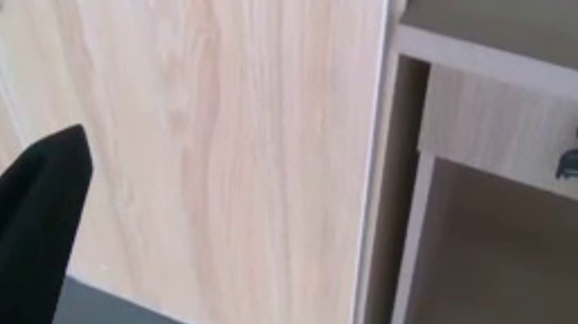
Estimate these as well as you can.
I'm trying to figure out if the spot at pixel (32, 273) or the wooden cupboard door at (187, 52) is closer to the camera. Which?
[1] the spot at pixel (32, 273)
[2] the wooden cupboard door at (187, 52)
1
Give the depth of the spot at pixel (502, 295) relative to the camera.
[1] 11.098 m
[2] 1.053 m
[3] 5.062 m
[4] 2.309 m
2
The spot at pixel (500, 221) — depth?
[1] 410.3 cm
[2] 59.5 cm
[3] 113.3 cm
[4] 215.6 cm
3
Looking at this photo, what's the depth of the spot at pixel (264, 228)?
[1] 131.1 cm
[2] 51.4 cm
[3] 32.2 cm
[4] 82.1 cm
4
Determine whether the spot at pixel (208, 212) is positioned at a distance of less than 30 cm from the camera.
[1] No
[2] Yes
1
